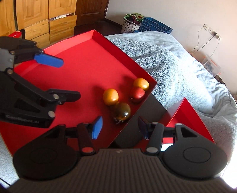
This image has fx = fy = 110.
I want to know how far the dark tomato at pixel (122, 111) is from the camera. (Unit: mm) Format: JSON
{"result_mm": 189}
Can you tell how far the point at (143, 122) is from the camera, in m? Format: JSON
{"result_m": 0.109}
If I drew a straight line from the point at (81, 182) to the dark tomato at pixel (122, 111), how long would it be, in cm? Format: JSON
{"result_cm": 15.8}
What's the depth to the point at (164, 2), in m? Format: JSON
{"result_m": 1.277}
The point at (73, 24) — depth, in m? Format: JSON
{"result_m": 1.230}
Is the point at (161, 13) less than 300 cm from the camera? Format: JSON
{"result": true}
